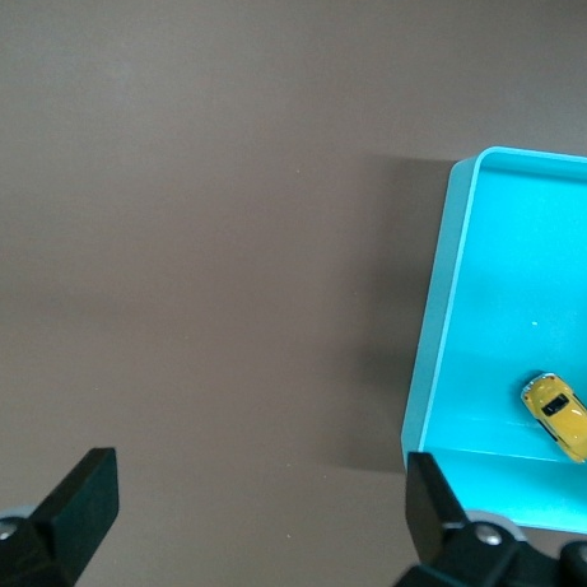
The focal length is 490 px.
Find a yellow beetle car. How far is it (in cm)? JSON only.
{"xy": [565, 418], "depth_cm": 47.7}
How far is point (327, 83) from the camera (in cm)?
45.0
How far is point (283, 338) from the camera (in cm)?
50.5
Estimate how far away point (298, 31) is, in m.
0.441
